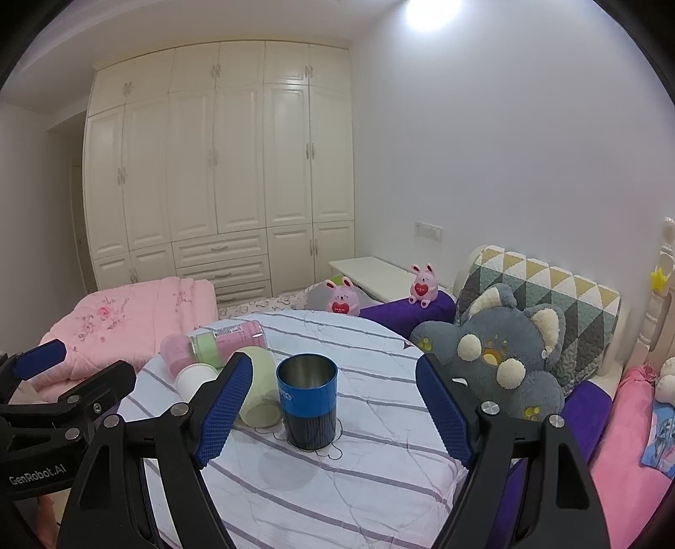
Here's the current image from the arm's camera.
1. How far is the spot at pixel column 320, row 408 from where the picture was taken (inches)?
Roughly 10.0 inches from the viewpoint.
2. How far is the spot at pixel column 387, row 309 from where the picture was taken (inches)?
Roughly 37.6 inches from the viewpoint.
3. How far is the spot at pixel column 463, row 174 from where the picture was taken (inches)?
Roughly 43.5 inches from the viewpoint.
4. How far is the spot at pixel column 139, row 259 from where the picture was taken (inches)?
Roughly 65.6 inches from the viewpoint.
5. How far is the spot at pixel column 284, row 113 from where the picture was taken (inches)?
Roughly 68.6 inches from the viewpoint.
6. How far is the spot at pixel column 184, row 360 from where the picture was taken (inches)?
Roughly 15.0 inches from the viewpoint.
